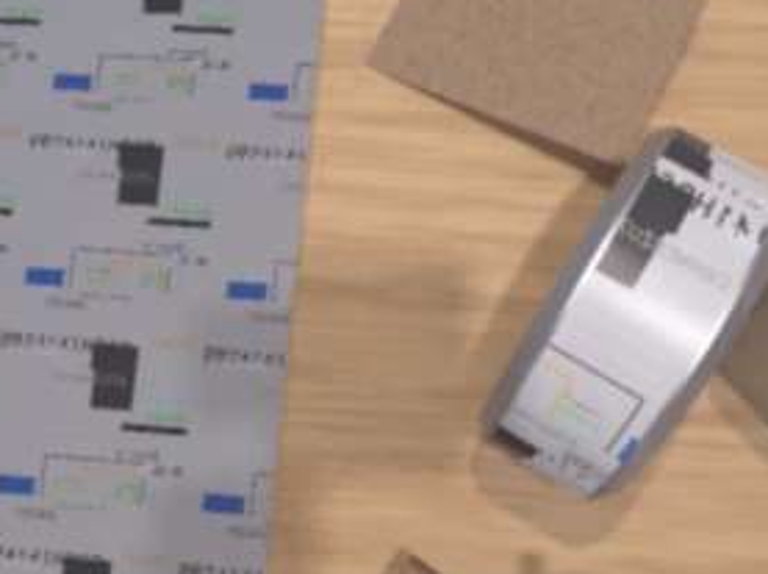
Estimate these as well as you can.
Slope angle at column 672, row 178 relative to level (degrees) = 28
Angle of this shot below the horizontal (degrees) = 77
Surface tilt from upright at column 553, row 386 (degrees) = 48
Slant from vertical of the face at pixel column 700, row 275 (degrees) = 85
